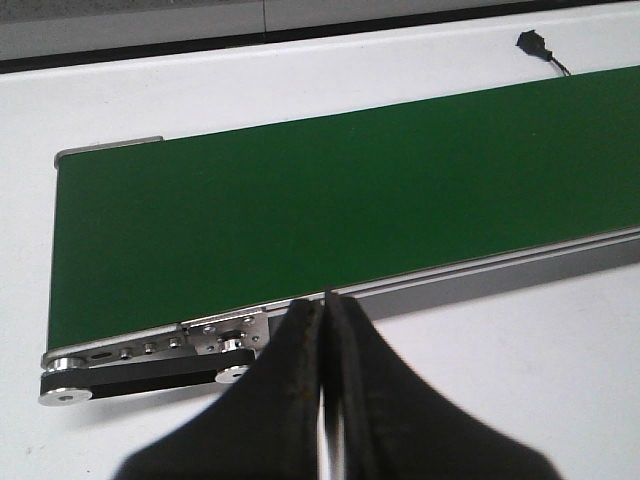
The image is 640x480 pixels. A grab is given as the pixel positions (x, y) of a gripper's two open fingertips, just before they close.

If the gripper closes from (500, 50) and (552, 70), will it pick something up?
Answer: No

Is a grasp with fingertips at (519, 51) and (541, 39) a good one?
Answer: Yes

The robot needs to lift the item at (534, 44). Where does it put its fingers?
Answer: [[499, 32], [571, 64]]

